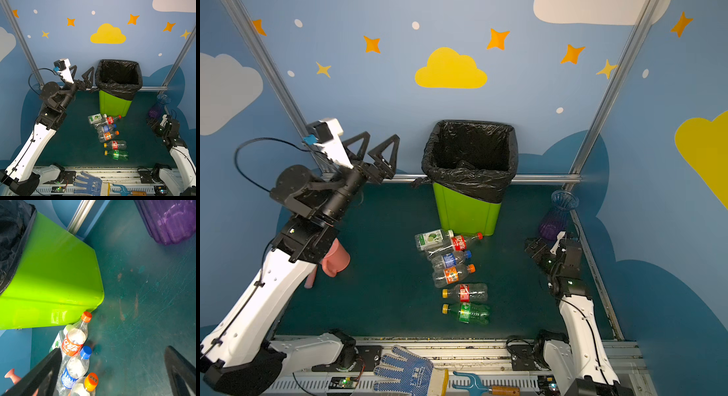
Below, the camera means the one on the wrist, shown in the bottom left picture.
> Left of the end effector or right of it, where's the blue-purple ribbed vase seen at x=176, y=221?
Hmm, right.
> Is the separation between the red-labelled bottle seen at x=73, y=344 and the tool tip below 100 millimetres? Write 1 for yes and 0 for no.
0
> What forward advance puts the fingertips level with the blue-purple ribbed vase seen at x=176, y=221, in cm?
13.5 centimetres ahead.
